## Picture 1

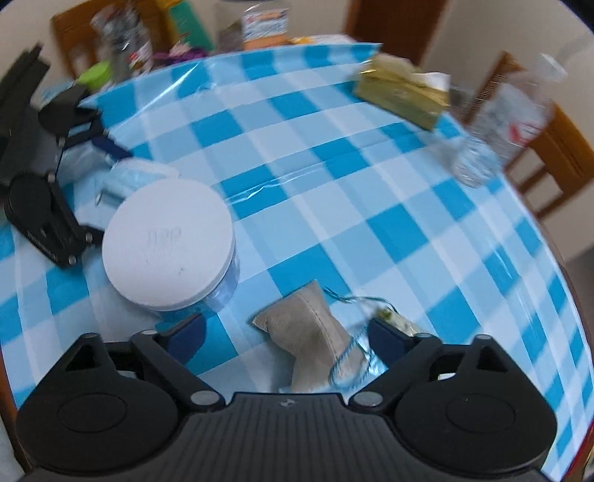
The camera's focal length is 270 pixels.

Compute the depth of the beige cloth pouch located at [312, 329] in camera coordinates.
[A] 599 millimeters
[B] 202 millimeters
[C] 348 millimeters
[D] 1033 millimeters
B

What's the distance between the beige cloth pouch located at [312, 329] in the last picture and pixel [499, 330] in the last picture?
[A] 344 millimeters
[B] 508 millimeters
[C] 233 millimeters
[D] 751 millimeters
C

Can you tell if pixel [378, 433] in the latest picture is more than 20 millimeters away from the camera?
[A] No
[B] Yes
B

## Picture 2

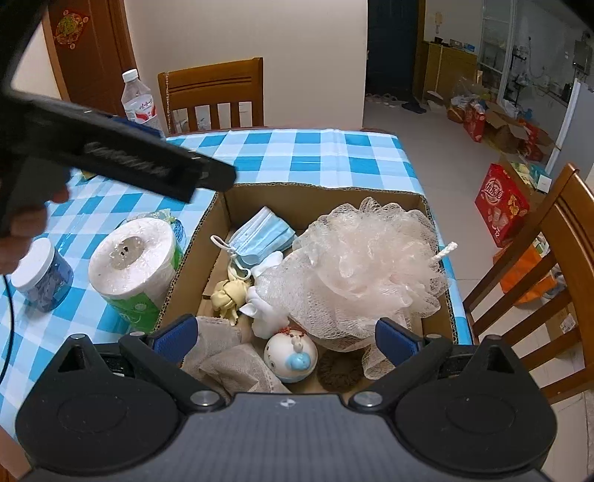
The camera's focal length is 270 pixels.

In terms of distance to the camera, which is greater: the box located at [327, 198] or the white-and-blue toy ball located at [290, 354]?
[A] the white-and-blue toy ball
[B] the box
B

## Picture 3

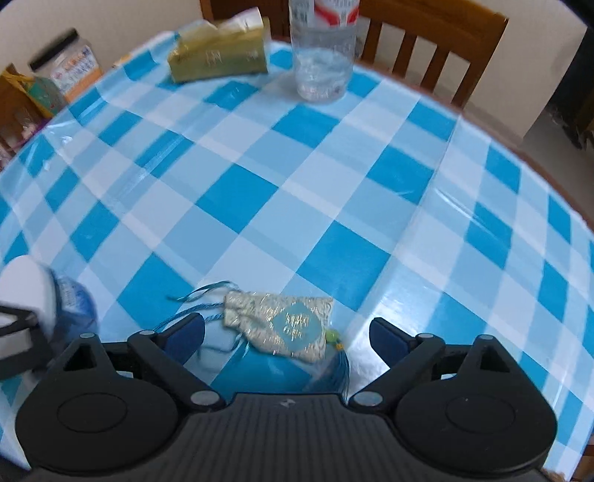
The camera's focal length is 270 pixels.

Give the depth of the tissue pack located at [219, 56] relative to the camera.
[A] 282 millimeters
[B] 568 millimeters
A

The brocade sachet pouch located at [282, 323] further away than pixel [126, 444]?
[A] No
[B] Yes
B

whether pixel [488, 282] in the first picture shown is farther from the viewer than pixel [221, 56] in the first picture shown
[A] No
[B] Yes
A

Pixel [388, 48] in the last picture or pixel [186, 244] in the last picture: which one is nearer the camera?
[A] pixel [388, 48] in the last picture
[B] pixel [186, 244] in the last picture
B

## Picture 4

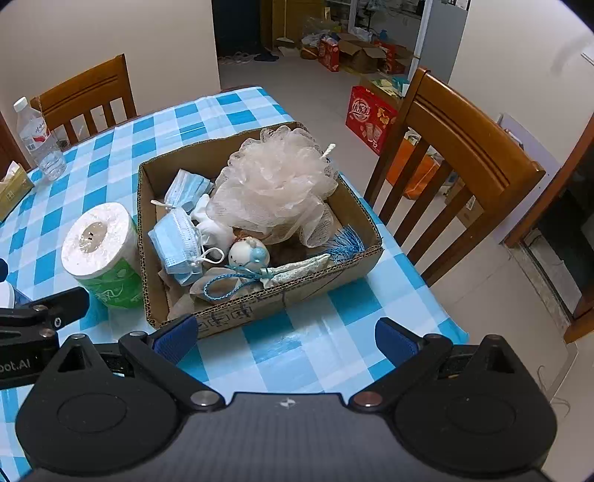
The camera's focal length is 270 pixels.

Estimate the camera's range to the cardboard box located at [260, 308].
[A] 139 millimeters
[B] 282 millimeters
B

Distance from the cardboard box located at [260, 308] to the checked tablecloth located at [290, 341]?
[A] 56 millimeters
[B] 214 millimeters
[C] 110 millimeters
A

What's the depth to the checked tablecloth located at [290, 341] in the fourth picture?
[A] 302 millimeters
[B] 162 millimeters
A

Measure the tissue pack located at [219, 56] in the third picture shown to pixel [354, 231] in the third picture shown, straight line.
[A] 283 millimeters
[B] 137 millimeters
A

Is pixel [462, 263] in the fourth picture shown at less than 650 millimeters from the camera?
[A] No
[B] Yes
A

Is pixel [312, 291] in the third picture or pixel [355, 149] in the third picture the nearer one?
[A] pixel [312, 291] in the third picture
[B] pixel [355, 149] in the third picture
A

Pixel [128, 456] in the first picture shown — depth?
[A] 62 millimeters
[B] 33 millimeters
B

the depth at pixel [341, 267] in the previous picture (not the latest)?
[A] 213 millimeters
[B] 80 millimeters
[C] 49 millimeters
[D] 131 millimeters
A

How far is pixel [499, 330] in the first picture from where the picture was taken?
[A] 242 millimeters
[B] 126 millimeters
A

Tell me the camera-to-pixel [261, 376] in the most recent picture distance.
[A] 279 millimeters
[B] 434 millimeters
A

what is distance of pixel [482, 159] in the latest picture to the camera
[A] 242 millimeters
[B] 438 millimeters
B

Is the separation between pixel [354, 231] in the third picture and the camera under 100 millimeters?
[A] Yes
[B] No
B

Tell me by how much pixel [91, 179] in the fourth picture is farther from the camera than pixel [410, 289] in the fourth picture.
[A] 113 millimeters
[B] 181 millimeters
A

